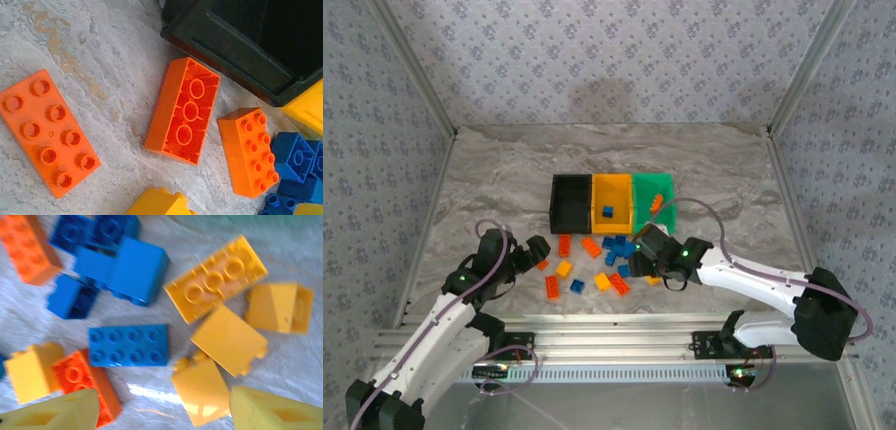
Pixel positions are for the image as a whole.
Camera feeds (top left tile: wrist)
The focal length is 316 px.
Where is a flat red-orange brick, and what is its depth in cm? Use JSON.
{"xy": [47, 132], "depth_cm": 16.6}
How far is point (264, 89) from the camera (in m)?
0.229
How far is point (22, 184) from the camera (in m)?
0.168
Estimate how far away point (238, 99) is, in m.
0.260
